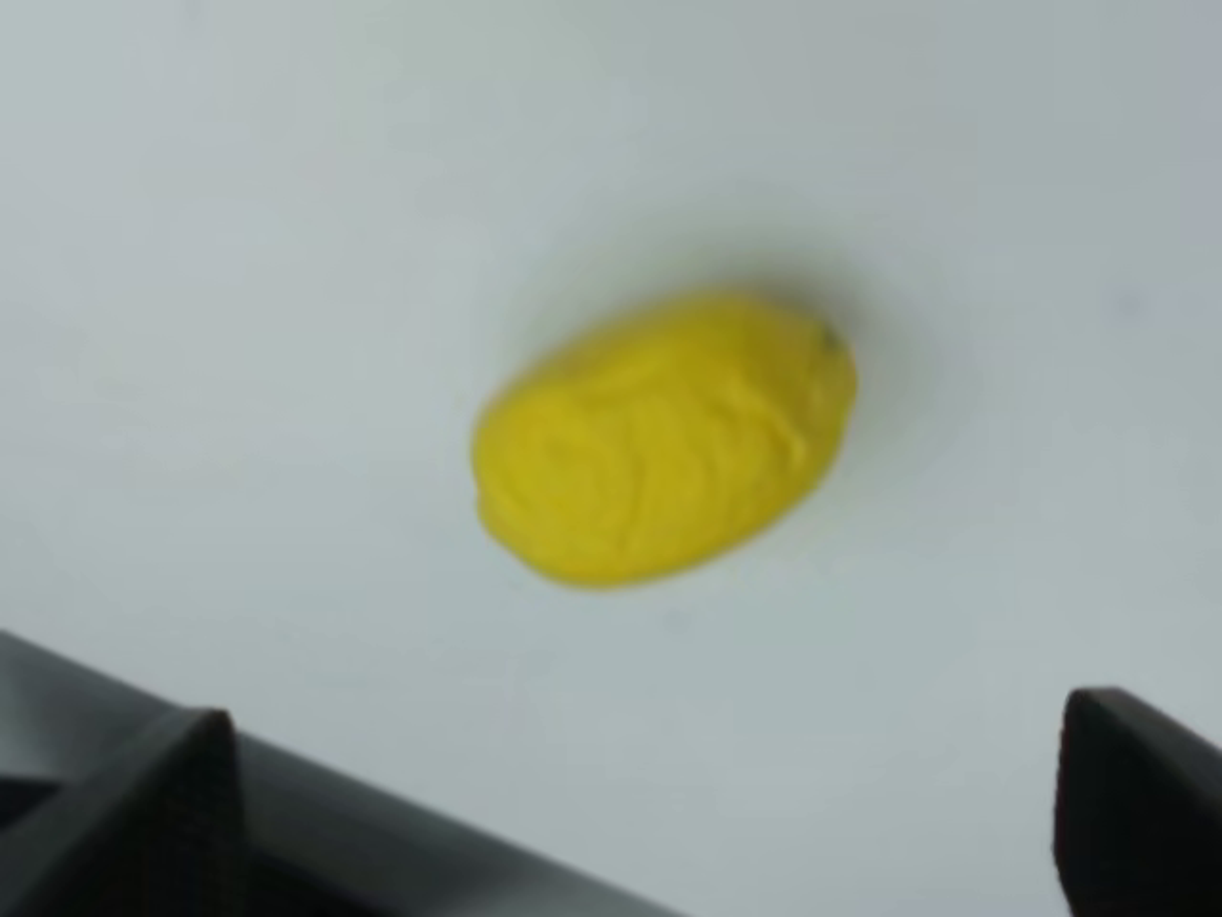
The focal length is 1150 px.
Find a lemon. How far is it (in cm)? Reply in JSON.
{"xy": [663, 440], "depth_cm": 21.5}
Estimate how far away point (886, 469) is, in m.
0.28
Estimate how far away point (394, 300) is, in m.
0.27
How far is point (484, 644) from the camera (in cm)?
30.1
